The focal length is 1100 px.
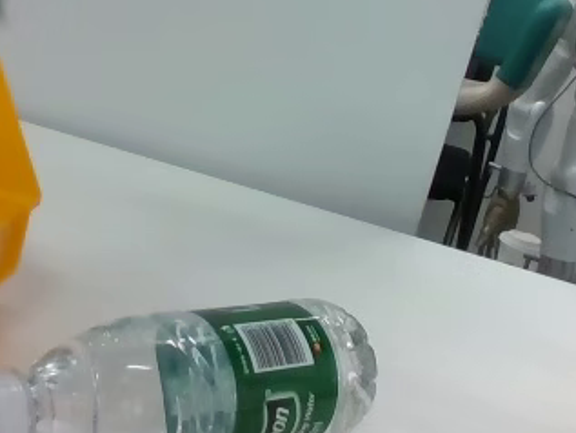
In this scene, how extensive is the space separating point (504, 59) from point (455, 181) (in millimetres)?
637

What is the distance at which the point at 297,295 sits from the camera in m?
0.64

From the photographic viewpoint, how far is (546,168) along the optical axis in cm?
189.4

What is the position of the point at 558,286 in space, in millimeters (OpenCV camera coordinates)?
(184, 47, 783)

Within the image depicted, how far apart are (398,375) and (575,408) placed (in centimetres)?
9.5

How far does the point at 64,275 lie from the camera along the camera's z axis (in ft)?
1.91

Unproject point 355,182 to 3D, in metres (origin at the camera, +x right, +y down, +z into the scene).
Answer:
(0.050, -0.025, 0.829)

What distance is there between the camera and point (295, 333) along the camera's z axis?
44.5 cm

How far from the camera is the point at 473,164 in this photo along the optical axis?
87.29 inches

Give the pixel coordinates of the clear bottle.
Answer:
[184,393]

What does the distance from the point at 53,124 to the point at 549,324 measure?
397 mm

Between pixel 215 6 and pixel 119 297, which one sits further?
pixel 215 6

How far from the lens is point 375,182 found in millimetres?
827

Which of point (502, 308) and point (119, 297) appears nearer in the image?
point (119, 297)

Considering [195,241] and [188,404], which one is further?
[195,241]

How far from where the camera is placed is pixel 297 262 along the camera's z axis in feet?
2.27

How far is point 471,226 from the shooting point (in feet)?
7.35
